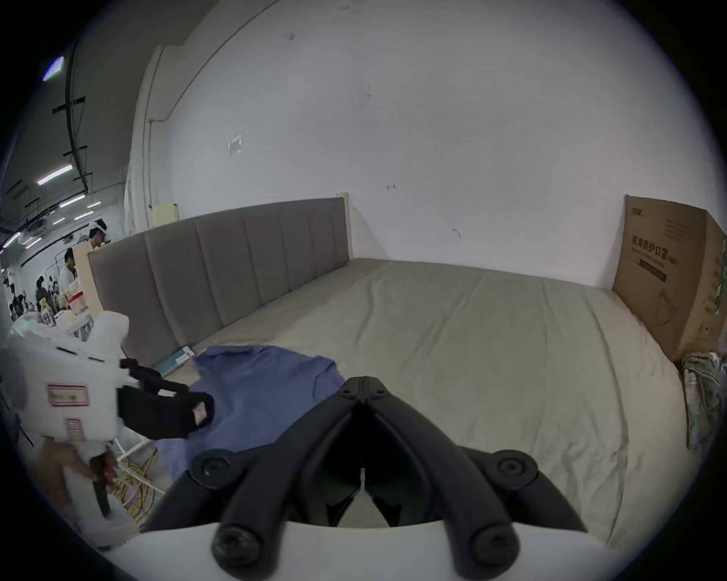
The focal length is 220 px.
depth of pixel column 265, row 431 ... 27 cm
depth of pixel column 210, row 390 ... 33 cm
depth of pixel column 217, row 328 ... 56 cm
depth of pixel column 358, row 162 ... 102 cm
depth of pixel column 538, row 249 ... 77 cm
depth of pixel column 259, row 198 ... 145 cm
